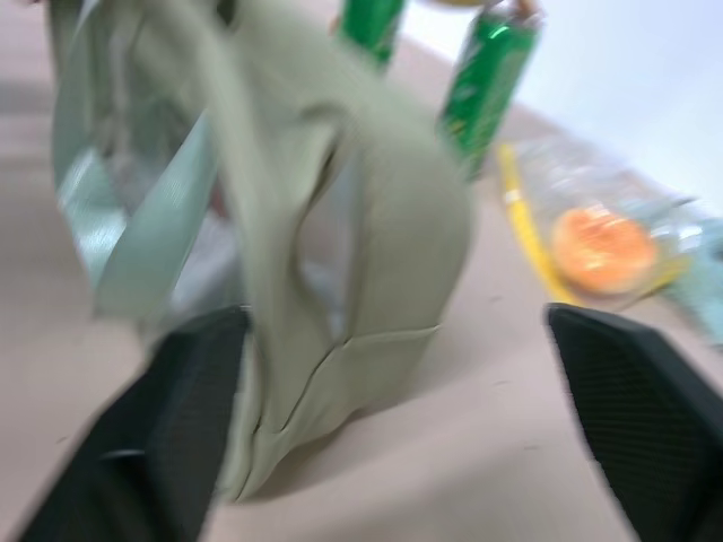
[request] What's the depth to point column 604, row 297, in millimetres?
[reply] 343 millimetres.
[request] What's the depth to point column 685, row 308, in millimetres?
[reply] 339 millimetres.
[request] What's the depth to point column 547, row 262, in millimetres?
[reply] 351 millimetres.
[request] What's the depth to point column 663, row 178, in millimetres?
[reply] 505 millimetres.
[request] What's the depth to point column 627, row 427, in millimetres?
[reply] 73 millimetres.
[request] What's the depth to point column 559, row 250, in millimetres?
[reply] 341 millimetres.
